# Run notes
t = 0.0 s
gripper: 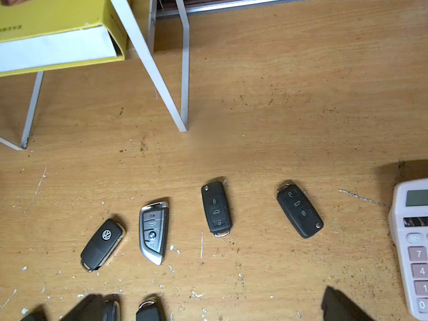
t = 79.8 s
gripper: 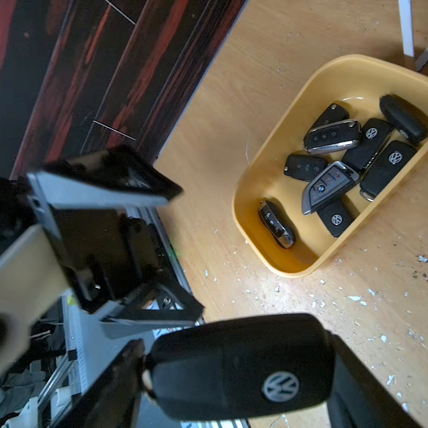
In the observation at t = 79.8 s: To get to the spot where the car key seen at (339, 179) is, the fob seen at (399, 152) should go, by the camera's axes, 53 mm to the left, 24 mm down and 30 mm forward.
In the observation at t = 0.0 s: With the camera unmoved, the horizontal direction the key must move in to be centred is left.
